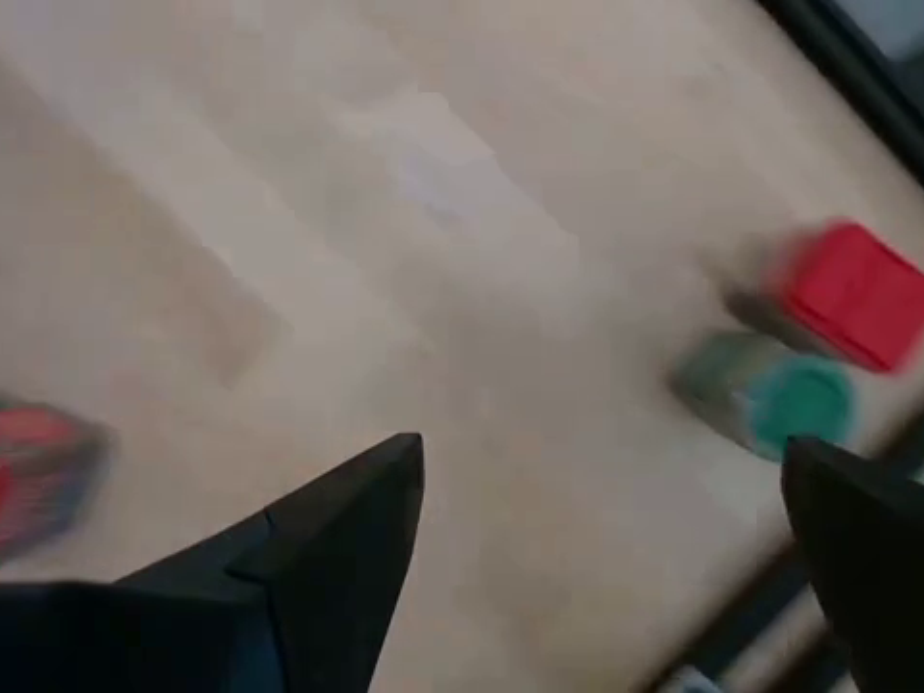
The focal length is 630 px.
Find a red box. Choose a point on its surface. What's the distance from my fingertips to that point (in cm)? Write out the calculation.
Where the fingertips would meet: pixel (604, 457), depth ≈ 10.9 cm
Red box: pixel (859, 297), depth ≈ 26.5 cm
Ahead = object depth - fingertip depth = 26.5 - 10.9 = 15.6 cm
Right of the fingertips ≈ 12.4 cm
Down from the fingertips ≈ -4.1 cm
Total distance = √(ahead² + right² + down²) = √(15.6² + 12.4² + (-4.1)²) = 20.3 cm
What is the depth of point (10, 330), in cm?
32.2
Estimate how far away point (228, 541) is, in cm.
6.6
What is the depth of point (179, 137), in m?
0.320
